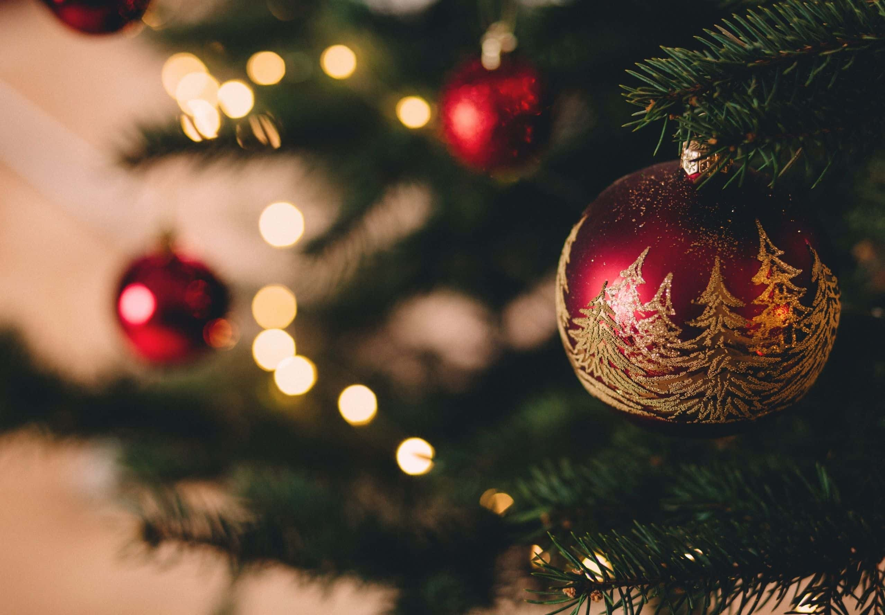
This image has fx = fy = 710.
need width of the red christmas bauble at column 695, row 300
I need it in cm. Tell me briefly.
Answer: That'd be about 8.0 cm.
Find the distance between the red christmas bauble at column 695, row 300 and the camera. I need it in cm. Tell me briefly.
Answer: 19.3 cm.
